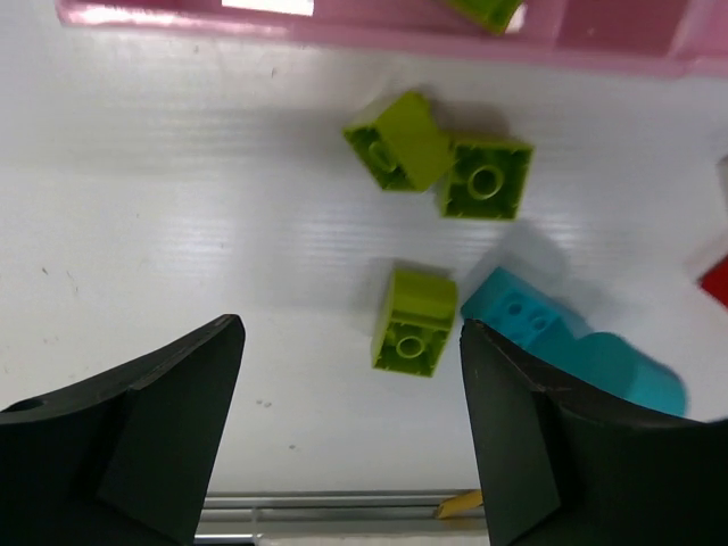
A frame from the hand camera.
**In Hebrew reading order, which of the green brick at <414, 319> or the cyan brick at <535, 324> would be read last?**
the green brick

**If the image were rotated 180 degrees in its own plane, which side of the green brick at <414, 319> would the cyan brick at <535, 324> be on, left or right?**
left

